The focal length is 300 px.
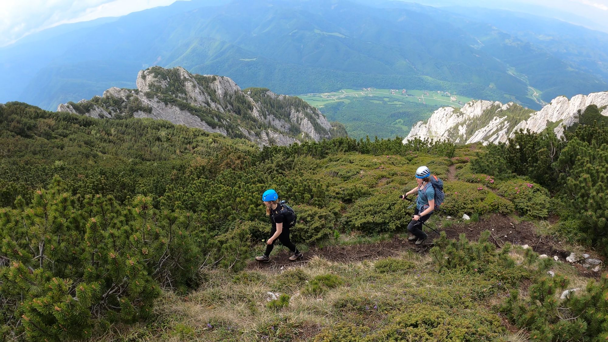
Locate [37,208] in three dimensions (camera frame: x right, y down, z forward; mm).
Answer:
(-3683, 517, 4191)

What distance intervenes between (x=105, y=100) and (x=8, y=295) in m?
69.1

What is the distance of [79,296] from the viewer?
135 inches

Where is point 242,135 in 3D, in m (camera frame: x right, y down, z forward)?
(-14.07, -8.02, 68.88)

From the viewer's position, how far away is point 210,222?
9172 mm

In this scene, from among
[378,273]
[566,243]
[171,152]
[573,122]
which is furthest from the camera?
[573,122]

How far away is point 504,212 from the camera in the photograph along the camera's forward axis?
28.8ft

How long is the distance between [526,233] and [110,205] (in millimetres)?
9651

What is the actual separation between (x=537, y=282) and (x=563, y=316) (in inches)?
37.3

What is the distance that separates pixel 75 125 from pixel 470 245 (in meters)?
44.5

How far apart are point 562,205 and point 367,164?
23.7 feet

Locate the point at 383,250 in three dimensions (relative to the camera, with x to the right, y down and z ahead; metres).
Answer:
(2.00, 2.01, 7.64)

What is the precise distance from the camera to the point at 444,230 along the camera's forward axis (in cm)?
827

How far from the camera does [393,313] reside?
4.32m

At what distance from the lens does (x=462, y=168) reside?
13.5 meters

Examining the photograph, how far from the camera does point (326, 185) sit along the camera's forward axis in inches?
444

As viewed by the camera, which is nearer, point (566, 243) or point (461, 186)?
point (566, 243)

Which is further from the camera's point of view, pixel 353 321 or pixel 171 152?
pixel 171 152

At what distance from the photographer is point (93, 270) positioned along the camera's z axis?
3.88 meters

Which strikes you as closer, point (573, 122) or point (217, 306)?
point (217, 306)

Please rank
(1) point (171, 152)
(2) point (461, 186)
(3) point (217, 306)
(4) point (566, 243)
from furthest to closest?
(1) point (171, 152)
(2) point (461, 186)
(4) point (566, 243)
(3) point (217, 306)

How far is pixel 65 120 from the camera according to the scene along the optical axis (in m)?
37.8

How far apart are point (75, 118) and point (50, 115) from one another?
9.87 feet
